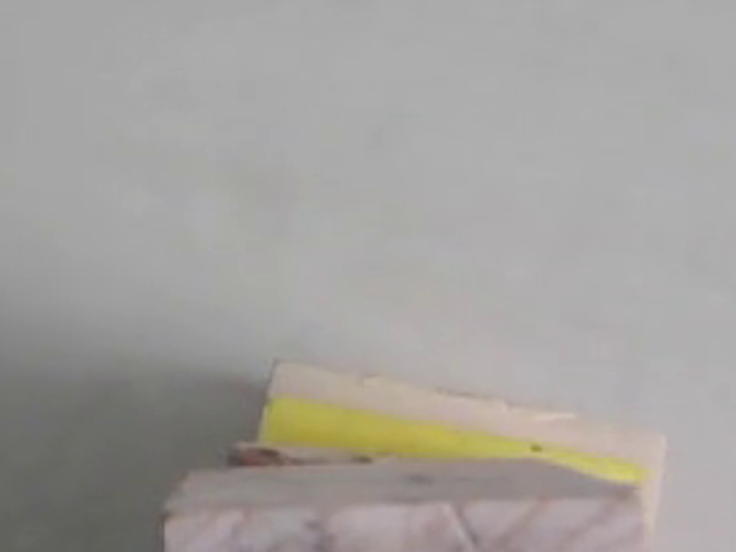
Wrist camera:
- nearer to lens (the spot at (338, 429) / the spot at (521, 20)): the spot at (338, 429)
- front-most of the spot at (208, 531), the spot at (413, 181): the spot at (208, 531)
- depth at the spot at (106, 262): 36 centimeters
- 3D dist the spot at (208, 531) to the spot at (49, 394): 26 centimeters
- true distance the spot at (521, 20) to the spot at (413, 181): 5 centimeters
